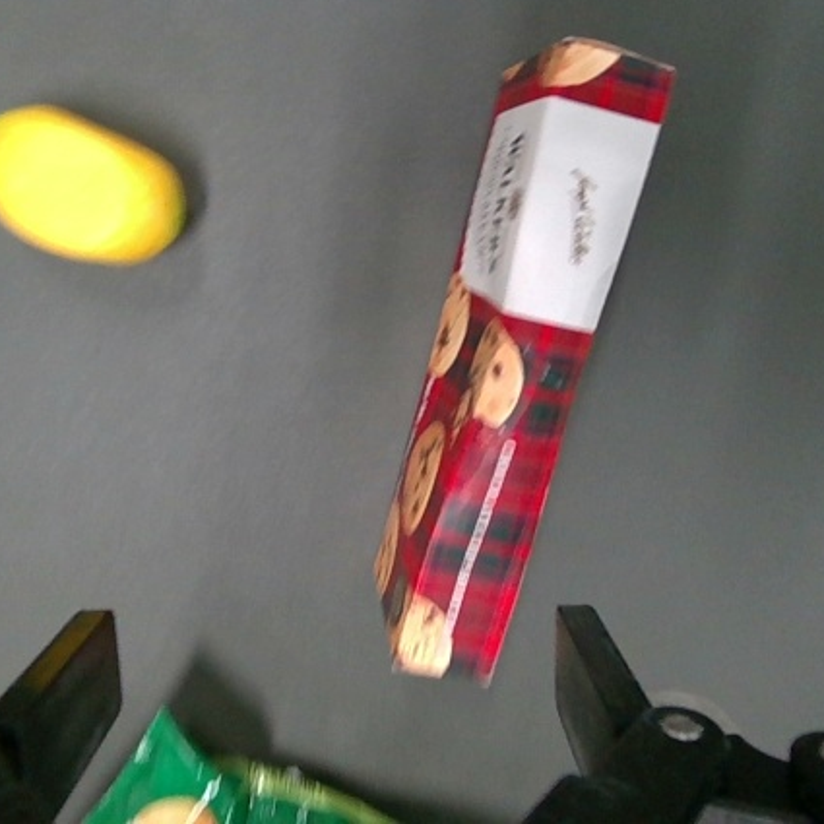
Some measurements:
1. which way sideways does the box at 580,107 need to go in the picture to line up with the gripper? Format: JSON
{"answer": "left"}
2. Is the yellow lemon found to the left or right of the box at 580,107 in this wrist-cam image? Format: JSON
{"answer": "left"}
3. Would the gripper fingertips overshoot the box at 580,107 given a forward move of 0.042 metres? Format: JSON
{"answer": false}
